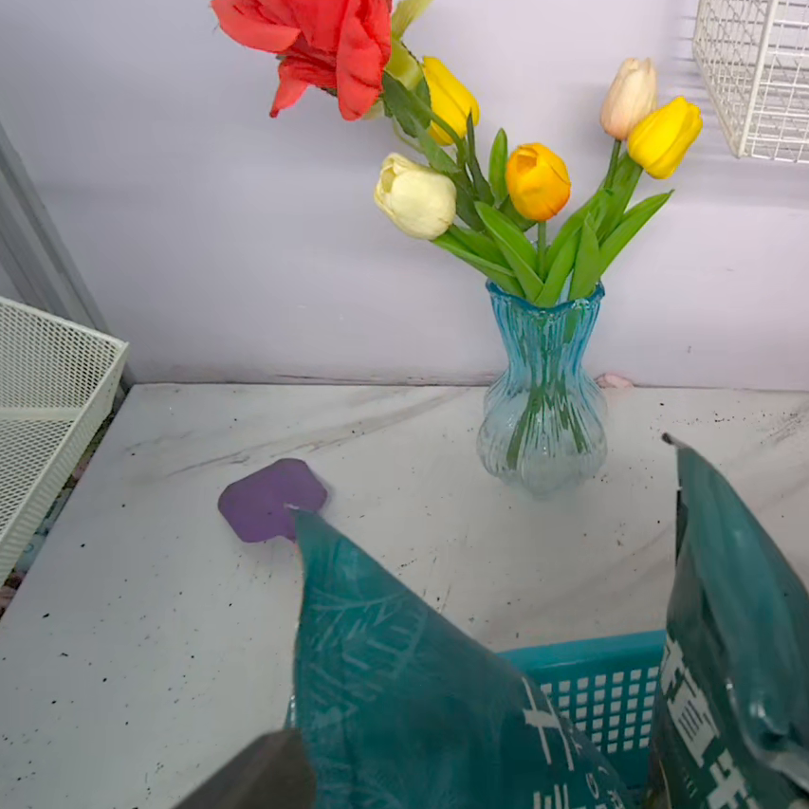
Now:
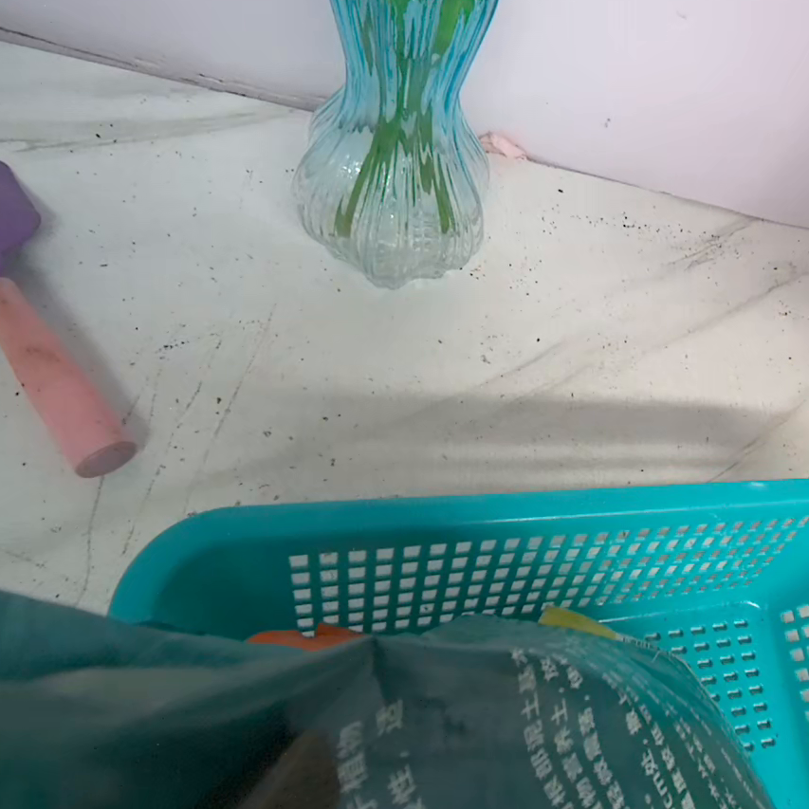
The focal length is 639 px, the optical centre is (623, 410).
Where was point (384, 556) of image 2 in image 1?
[563, 688]
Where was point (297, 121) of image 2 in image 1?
[472, 395]
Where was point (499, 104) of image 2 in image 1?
[607, 354]
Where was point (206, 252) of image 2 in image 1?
[422, 496]
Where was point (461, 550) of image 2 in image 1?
[615, 680]
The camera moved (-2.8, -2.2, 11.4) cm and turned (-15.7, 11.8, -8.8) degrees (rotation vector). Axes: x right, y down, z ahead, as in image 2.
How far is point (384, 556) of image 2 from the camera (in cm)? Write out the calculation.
In image 1: (563, 688)
Lens distortion: small, but non-square pixels can throw off triangulation
Depth ≈ 26.3 cm
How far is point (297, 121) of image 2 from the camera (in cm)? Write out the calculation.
In image 1: (472, 395)
Lens distortion: small, but non-square pixels can throw off triangulation
Depth ≈ 44.6 cm
